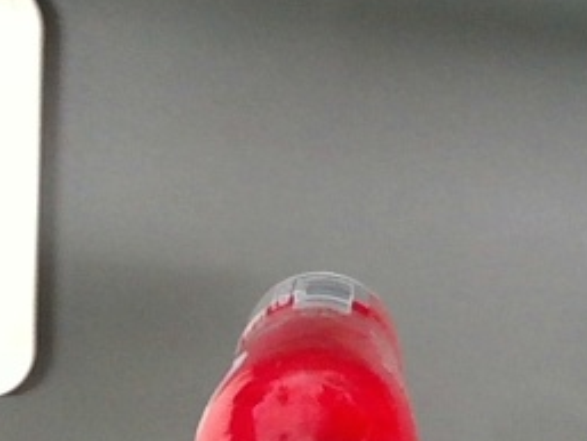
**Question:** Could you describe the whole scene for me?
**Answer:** A plain grey surface fills most of the view. A shiny red object with a clear, see-through tip pokes in from the bottom, and part of a white object with rounded corners shows along the left edge.

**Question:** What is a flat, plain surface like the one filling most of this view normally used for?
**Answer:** Setting things down on.

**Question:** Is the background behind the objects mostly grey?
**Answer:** Yes, mostly grey.

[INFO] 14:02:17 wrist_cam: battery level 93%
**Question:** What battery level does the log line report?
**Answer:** The log line reports a battery level of 93%.

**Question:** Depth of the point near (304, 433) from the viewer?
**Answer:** 16.2cm.

